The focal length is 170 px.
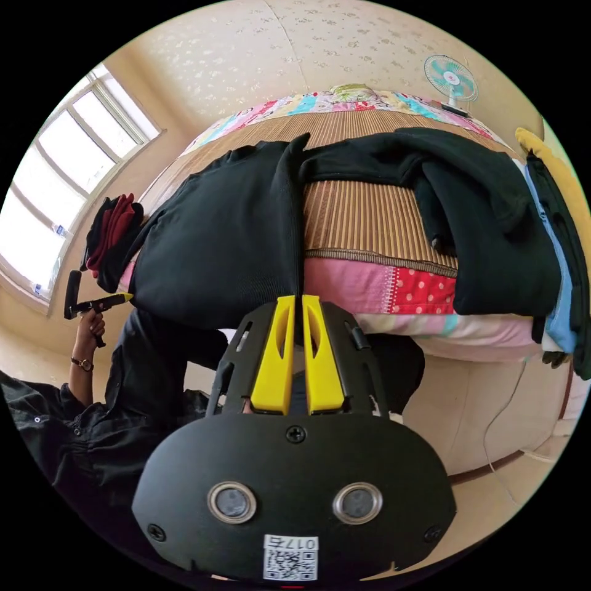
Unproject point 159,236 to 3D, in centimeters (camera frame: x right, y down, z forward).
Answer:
(-41.2, -19.7, 40.2)

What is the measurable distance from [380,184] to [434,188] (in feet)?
0.44

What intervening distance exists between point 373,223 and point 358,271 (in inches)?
4.16

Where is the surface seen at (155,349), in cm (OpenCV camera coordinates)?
(-46.9, 15.9, 44.8)

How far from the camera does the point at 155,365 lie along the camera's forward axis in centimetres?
42.2

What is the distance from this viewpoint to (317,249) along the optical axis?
28.4 cm

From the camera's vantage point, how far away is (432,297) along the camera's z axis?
0.23m

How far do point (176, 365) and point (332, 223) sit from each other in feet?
2.19

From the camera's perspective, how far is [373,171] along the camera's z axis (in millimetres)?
320

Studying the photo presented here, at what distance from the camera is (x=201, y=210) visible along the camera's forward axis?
374mm

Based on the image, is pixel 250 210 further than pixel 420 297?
Yes

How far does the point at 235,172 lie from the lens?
1.358ft

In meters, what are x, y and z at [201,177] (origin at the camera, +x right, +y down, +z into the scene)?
(-0.353, -0.462, 0.487)

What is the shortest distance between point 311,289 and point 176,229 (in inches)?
15.69

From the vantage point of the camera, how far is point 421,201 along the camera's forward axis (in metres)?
0.24

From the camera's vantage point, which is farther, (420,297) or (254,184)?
(254,184)

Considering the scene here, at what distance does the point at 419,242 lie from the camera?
0.812ft

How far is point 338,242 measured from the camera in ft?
0.90

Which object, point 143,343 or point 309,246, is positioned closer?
point 309,246

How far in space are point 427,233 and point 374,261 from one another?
0.12 metres

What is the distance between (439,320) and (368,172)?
1.175 ft
